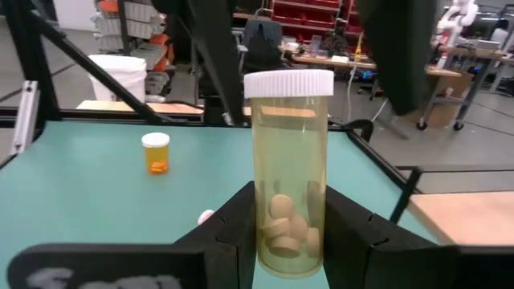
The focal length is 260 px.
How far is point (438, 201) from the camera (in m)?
0.25
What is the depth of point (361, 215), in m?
0.07
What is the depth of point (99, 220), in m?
0.36
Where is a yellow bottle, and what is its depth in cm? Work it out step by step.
Pixel: (290, 173)
Endpoints: (254, 173), (326, 173)
Apparent span = 326 - 254 = 72 px
Actual span ≈ 2.2 cm
Depth = focal length × actual span / apparent span = 260 × 2.2 / 72 = 7.9 cm
